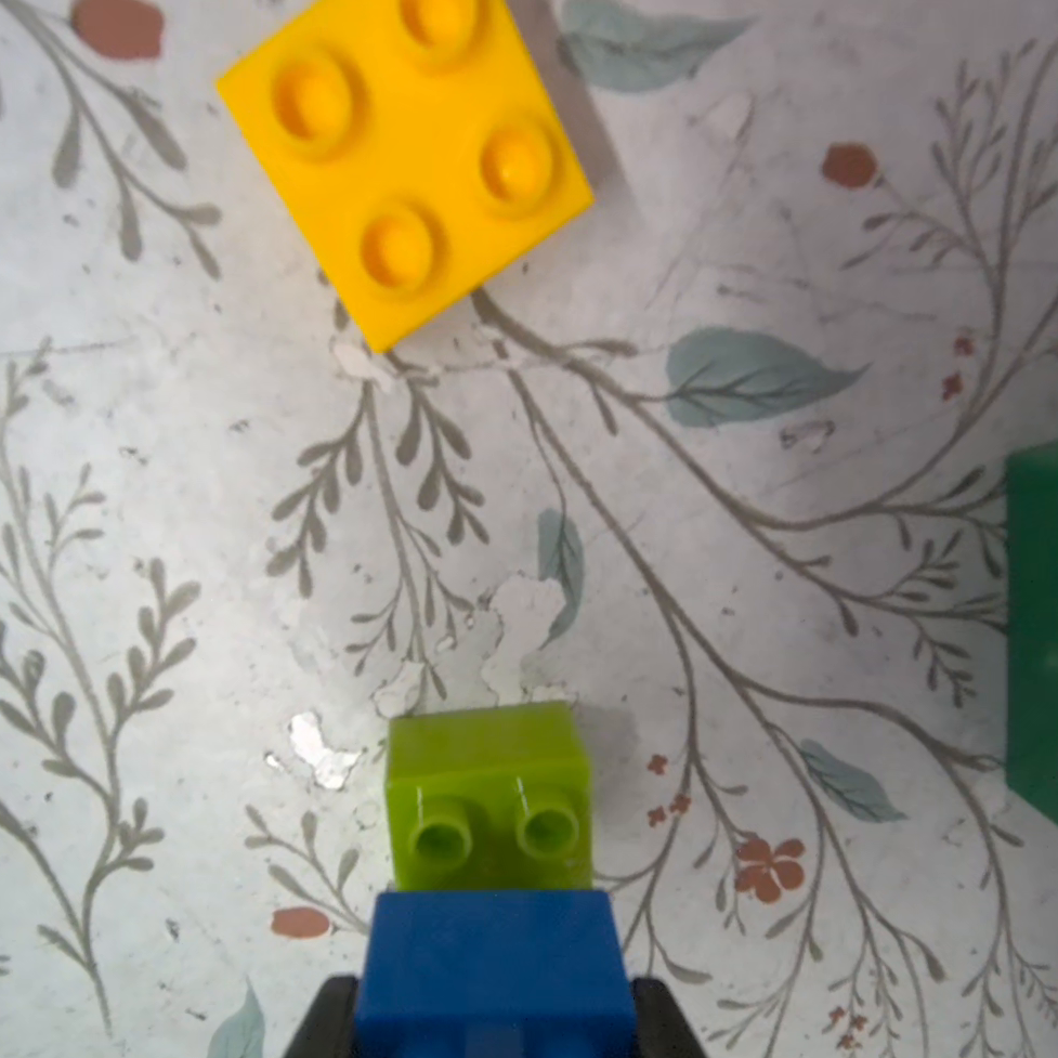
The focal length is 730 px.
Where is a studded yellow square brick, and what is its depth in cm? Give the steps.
Position in the image: (389, 102)
Opposite edges: (289, 208), (533, 65)
Span in pixels = sqrt((533 - 289)^2 + (208 - 65)^2) = 283 px
Physical span: about 3.2 cm
Depth = focal length * physical span / span in pixels = 730 * 3.2 / 283 = 8.3 cm
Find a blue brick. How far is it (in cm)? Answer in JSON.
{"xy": [497, 1022], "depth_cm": 7.7}
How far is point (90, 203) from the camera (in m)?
0.099
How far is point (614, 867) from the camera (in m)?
0.142
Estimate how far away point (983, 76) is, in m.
0.105
